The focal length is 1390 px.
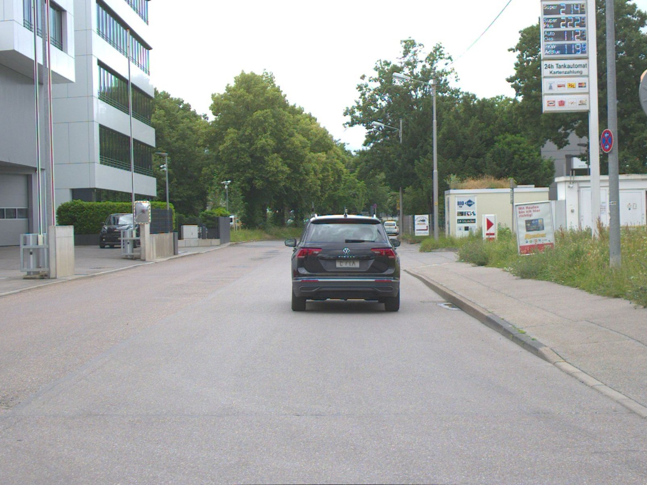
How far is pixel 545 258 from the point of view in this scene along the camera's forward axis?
31.1 metres

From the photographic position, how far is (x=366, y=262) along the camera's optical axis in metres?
21.9

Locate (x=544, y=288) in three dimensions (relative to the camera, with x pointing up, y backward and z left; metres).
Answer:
(-0.86, -25.85, -4.13)

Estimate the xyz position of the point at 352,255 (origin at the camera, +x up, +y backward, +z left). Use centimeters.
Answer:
(-20, -2190, -45)

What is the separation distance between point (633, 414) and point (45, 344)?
8339 millimetres

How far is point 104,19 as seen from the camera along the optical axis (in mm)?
74730

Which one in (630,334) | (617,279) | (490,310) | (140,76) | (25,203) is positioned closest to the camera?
(630,334)

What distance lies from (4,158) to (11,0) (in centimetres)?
691

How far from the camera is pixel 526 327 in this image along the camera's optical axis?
18050mm

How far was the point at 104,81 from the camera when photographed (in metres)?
74.8

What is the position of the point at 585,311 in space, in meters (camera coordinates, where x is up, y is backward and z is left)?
(-0.97, -19.65, -3.72)

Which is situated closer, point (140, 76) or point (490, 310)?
point (490, 310)

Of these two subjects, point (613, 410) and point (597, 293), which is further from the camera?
point (597, 293)

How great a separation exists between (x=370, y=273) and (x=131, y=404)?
1097 cm

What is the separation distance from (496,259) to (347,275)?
17556 millimetres

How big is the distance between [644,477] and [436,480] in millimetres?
1219

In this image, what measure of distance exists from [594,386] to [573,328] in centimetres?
500

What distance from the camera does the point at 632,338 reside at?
51.0 ft

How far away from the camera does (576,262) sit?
2691 centimetres

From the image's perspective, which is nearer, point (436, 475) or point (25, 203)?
point (436, 475)

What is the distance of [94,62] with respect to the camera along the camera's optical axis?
74954 millimetres

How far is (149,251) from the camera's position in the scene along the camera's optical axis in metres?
55.9

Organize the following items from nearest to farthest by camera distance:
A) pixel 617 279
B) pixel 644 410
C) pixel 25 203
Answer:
pixel 644 410
pixel 617 279
pixel 25 203
